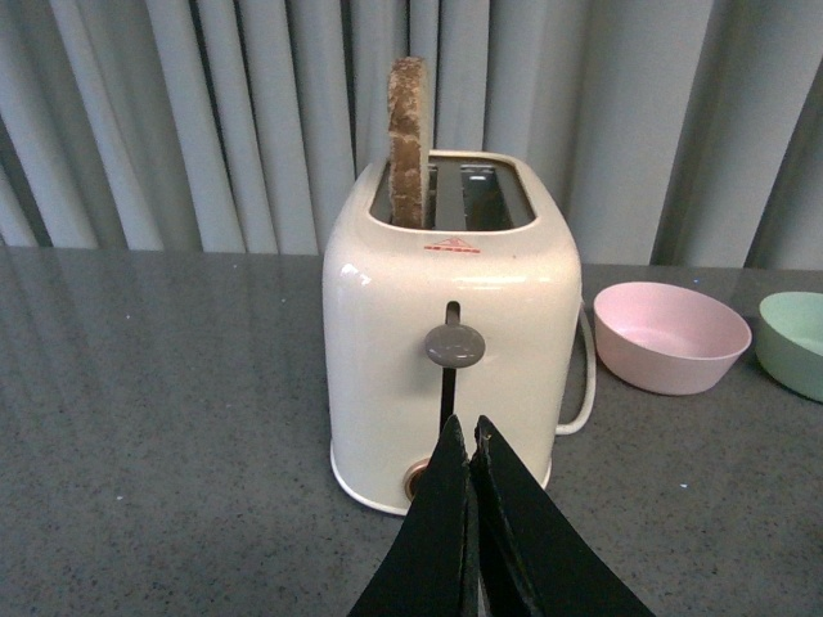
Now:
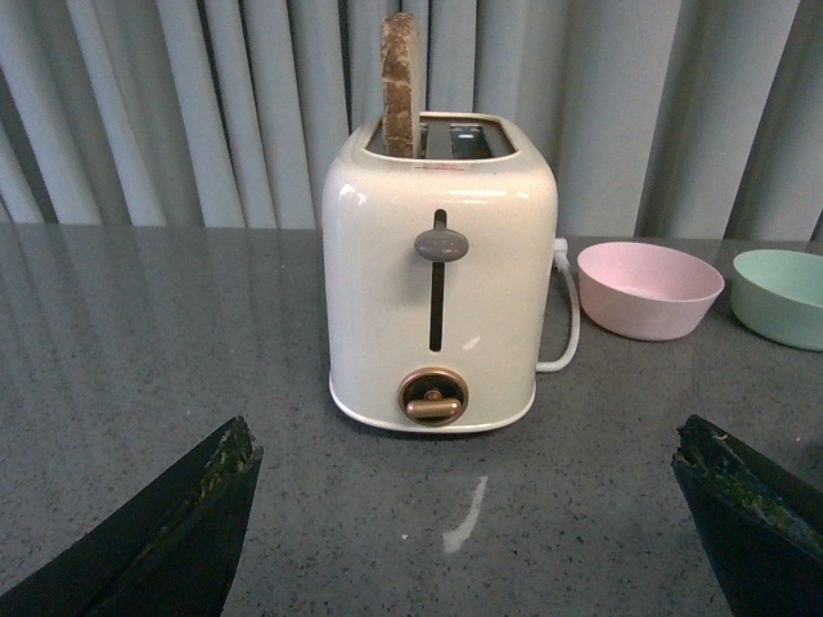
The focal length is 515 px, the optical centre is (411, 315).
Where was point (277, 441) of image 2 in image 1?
[274, 521]
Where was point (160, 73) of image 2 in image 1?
[155, 95]
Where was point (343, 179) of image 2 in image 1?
[346, 255]
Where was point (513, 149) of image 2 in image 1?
[531, 211]
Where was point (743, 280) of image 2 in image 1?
[771, 331]
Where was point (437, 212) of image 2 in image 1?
[450, 304]
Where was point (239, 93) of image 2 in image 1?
[238, 116]
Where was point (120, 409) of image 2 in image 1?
[108, 478]
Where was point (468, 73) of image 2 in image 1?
[479, 98]
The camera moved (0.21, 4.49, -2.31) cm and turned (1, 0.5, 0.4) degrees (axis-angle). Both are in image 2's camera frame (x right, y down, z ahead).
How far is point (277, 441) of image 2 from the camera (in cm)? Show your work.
Match in image 1: (274, 521)
Lens distortion: small
Without the rotation = (274, 521) rotated by (-1, -0.5, -0.4) degrees = (270, 533)
Disparity in y = 533 − 441 = 92 px
Pixels from centre = 533 − 315 = 218 px
Depth = (focal length × move down − pixels from centre × move ahead) ÷ disparity = (515 × 4.49 − 218 × (-2.31)) ÷ 92 = (2312.35 − (-503.58)) ÷ 92 = 2815.93 ÷ 92 = 30.6 cm
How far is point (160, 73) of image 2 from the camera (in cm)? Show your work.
Match in image 1: (155, 95)
Lens distortion: small
Without the rotation = (155, 95) rotated by (-1, -0.5, -0.4) degrees = (150, 106)
Disparity in y = 106 − 73 = 33 px
Pixels from centre = 106 − 315 = -209 px
Depth = (focal length × move down − pixels from centre × move ahead) ÷ disparity = (515 × 4.49 − (-209) × (-2.31)) ÷ 33 = (2312.35 − 482.79) ÷ 33 = 1829.56 ÷ 33 = 55.4 cm
